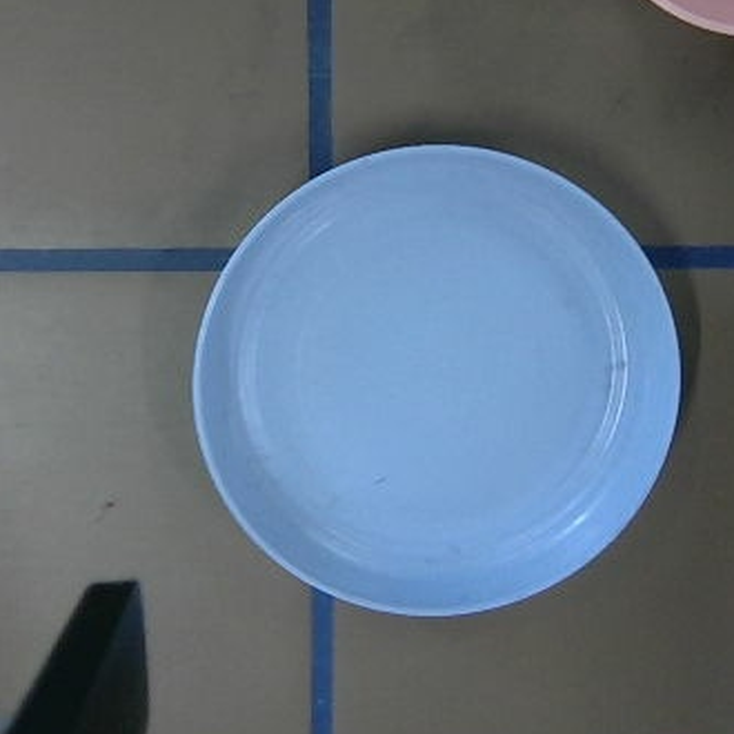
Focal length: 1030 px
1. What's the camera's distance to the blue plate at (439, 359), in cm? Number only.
44.7
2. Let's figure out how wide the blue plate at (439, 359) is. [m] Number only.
0.202
